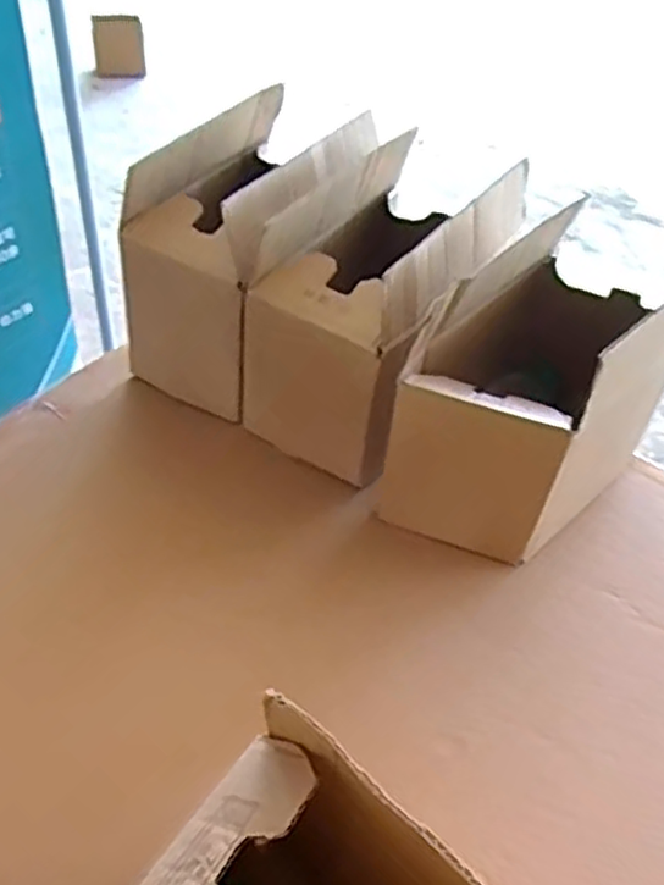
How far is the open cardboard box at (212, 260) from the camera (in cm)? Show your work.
Edges: (284, 86), (137, 378)
Actual size: about 31.0 cm
Apparent size = sqrt((284 - 137)^2 + (378 - 86)^2) = 327 px
Focal length: about 800 px
Depth = focal length * actual size / apparent size = 800 * 31.0 / 327 = 75.8 cm
